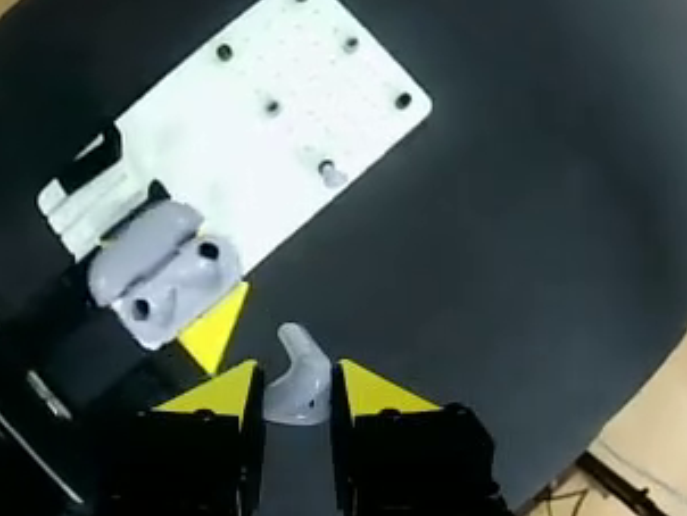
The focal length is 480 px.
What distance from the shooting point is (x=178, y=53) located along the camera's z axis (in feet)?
1.14

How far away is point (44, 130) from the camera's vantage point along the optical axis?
0.34 m

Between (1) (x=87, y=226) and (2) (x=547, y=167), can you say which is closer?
(1) (x=87, y=226)

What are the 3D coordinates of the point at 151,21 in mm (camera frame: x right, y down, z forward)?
(-160, -194, 342)

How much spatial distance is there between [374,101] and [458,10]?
11.6 cm

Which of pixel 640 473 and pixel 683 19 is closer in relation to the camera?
pixel 683 19

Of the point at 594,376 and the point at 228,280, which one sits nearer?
the point at 228,280

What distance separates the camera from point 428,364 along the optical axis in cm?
38.0

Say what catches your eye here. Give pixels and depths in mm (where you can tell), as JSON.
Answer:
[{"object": "case", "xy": [162, 280], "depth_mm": 166}, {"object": "small pale earbud", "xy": [296, 376]}]

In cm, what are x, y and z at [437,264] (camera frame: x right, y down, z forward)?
(7.4, 0.6, 37.5)

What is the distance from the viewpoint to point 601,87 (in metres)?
0.38

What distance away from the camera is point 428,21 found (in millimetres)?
361

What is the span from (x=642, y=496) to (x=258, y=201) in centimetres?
88.2

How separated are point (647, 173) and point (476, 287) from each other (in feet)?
0.68

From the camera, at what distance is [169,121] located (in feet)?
1.13

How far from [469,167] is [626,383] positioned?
267 millimetres

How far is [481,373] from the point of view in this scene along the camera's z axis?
38.5cm

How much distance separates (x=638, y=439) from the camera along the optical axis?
3.790 ft
